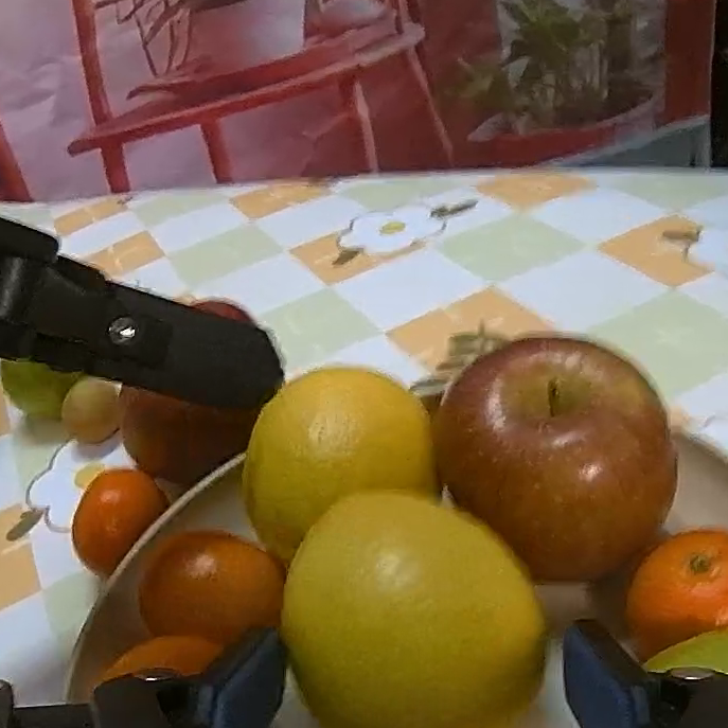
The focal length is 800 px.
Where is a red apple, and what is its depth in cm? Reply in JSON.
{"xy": [552, 434], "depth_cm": 18.3}
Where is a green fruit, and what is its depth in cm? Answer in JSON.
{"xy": [39, 396], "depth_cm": 30.3}
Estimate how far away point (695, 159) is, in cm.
120.9
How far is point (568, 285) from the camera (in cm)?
33.3
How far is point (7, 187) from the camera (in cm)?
78.1
